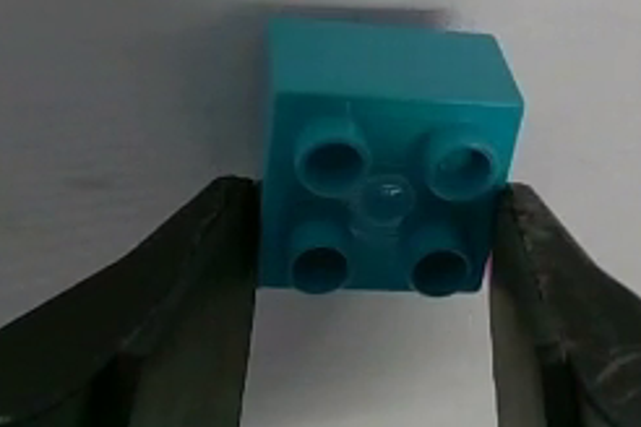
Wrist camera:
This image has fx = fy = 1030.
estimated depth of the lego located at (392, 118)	12.4 centimeters
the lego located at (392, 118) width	3.0 centimeters
